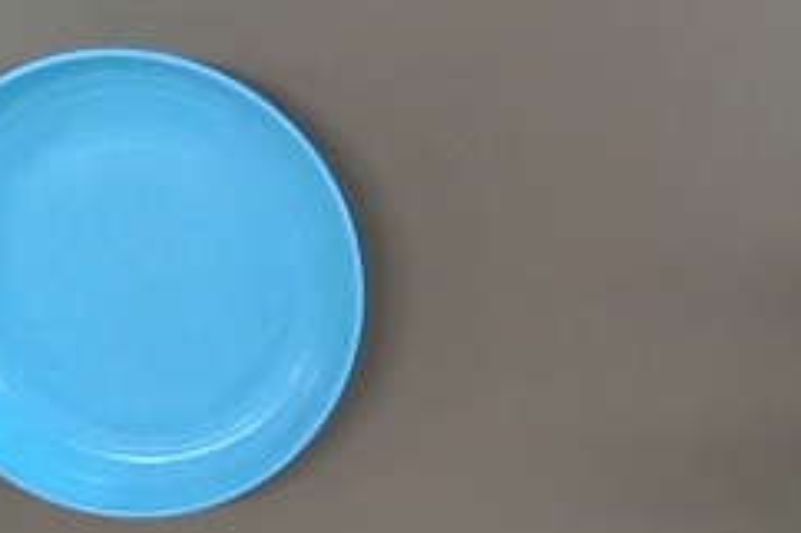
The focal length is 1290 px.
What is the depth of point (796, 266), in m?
0.540
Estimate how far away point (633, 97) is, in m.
0.529
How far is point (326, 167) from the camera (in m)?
0.528
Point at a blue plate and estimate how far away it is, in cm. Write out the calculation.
Location: (124, 269)
Edges: (125, 51), (125, 514)
Size in pixels = 514 − 51 = 463 px
Real size ≈ 19.8 cm
Distance = focal length × real size / size in pixels = 1290 × 19.8 / 463 = 55.2 cm
